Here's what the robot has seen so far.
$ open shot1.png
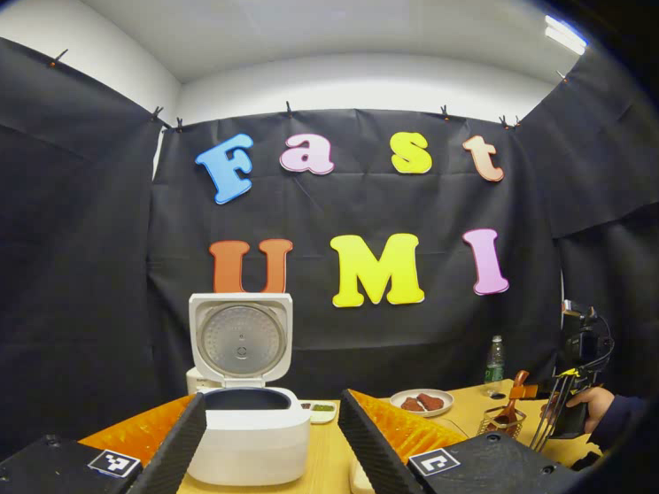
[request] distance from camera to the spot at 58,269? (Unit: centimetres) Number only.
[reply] 53.0
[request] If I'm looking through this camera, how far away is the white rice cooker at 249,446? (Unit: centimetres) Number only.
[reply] 27.8
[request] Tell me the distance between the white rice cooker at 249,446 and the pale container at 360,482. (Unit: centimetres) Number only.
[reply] 18.5
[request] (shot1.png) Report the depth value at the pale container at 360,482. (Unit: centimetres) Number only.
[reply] 27.9
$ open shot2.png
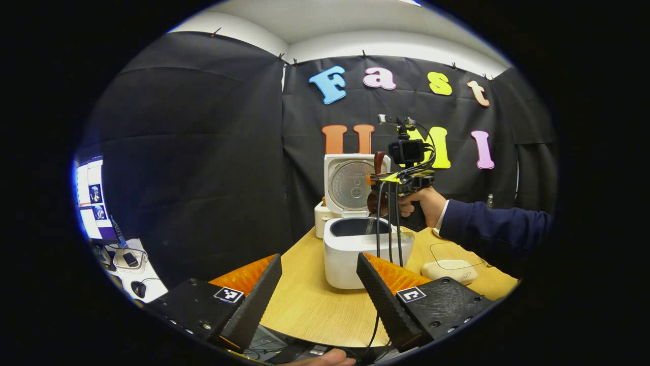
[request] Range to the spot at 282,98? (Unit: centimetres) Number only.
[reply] 91.2
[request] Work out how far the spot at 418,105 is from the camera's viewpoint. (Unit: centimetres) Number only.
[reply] 75.0
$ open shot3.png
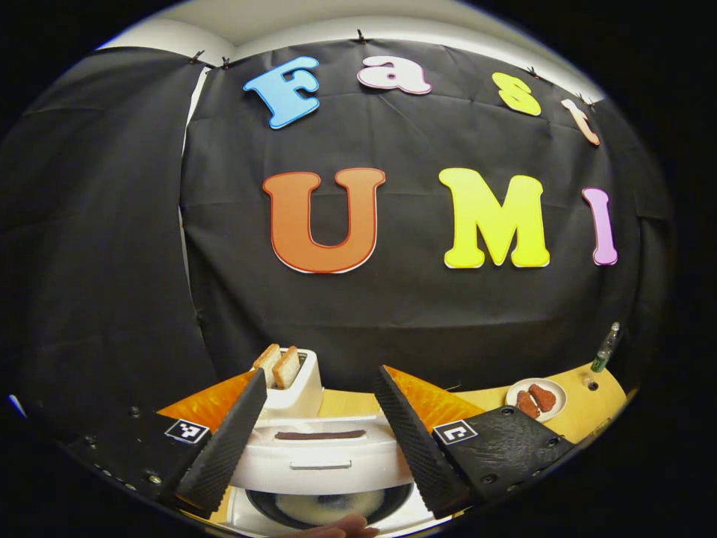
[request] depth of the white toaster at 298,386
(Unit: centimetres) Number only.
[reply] 35.1
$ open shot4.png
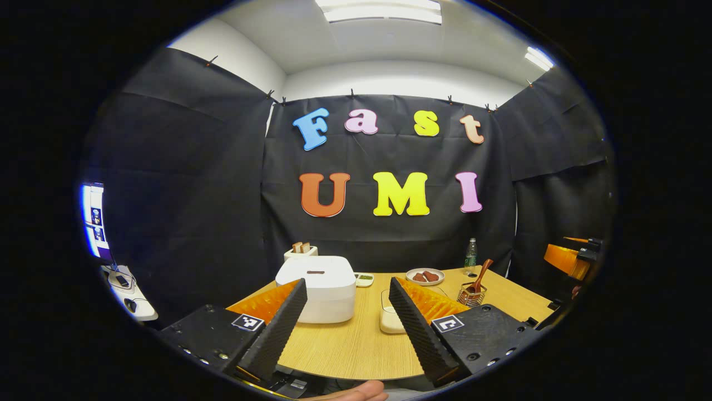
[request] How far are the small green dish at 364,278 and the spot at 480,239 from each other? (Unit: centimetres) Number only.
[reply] 71.4
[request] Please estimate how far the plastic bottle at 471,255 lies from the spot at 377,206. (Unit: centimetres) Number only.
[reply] 58.8
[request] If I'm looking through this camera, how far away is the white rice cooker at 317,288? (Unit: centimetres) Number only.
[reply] 36.8
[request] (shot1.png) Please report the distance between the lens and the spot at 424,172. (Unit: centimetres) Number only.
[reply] 108.7
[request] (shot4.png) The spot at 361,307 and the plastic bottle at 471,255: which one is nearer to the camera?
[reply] spot at 361,307
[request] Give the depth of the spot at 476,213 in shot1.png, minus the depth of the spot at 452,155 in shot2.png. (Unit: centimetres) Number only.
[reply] 28.2
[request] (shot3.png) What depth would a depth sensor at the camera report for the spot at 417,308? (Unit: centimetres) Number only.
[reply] 55.7
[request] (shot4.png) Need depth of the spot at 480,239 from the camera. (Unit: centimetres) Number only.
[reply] 83.8
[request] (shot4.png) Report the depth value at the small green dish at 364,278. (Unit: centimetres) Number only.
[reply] 77.4
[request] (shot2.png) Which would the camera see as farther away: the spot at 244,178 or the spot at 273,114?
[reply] spot at 273,114
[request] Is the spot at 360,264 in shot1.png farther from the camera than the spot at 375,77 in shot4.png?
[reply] No
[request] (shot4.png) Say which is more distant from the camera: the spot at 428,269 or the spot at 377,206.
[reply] spot at 377,206
